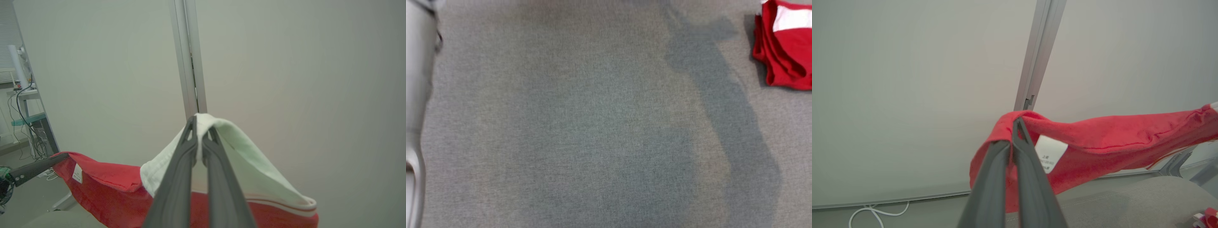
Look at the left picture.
Query: Would you say the spot at pixel (61, 138) is behind the desk at pixel (26, 118), depth-wise, from the camera's view?
A: No
B: Yes
Result: A
Query: Quick sanity check: the spot at pixel (103, 58) more than 1000 millimeters out from the camera?
A: No
B: Yes
Result: A
Query: Give me the depth of the spot at pixel (263, 85).
A: 414 millimeters
B: 196 millimeters
Result: A
